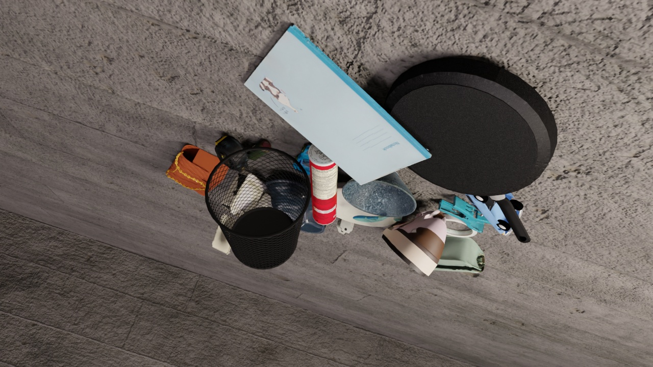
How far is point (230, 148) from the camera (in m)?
0.898
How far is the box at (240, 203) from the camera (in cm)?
105.9
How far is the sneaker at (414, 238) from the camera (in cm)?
97.9
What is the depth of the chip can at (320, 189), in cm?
87.6
